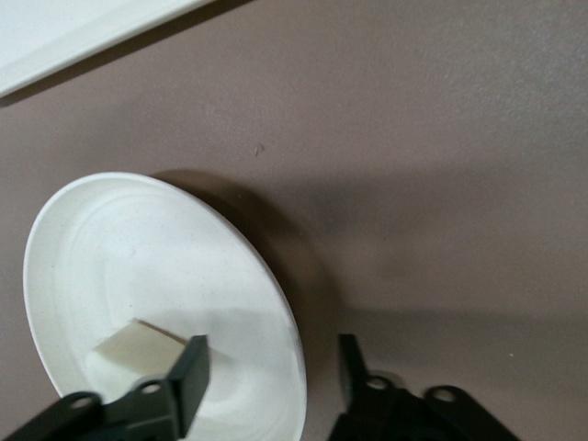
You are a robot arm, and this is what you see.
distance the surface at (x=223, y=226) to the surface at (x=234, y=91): 6.5 cm
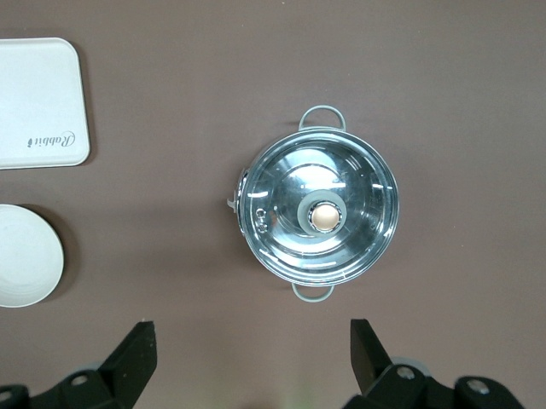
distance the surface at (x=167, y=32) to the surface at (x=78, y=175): 30.5 cm
